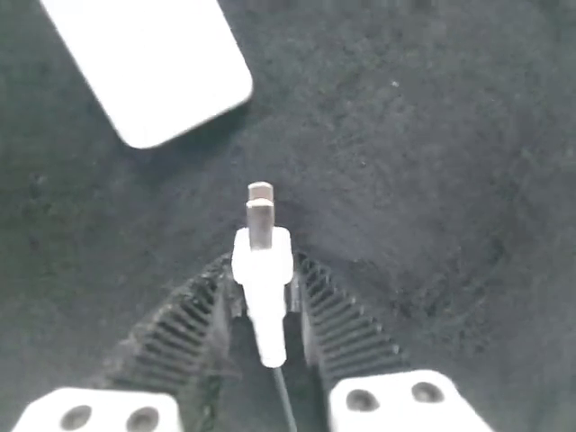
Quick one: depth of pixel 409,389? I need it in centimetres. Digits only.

8

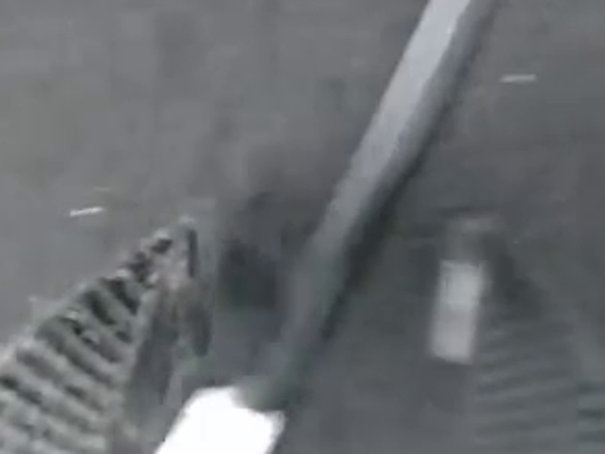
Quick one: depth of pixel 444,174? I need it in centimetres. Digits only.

12

